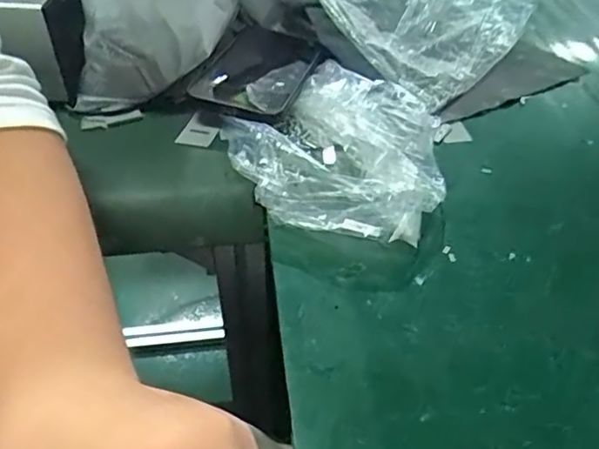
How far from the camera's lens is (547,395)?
0.944 feet

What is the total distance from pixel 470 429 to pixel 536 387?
0.044 m

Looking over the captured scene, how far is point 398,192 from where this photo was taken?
1.169 feet

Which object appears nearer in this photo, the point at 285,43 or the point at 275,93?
the point at 285,43

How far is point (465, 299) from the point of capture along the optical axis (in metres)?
0.328

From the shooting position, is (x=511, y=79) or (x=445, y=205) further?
(x=511, y=79)

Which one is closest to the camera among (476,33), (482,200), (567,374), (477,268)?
(567,374)

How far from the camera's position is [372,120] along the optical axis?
39.4 centimetres

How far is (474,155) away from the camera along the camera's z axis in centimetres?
42.5

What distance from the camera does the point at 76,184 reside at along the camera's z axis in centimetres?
30.3

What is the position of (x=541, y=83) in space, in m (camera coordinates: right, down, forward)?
(0.204, -0.118, 0.483)

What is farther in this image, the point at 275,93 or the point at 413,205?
the point at 275,93

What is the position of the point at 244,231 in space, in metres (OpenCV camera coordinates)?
(-0.035, 0.004, 0.363)

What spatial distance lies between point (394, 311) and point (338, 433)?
7.7cm

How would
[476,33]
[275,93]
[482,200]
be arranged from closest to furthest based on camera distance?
[482,200]
[476,33]
[275,93]

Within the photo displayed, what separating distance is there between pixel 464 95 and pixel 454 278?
7.70 inches

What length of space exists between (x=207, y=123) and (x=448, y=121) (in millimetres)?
187

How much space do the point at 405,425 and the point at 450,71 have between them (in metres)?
0.320

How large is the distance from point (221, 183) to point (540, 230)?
0.681 feet

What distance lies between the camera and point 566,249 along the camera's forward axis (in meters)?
0.358

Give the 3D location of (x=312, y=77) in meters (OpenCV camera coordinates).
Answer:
(0.010, -0.113, 0.443)

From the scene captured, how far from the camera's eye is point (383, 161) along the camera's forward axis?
38.6 cm

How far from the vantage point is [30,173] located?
281 millimetres
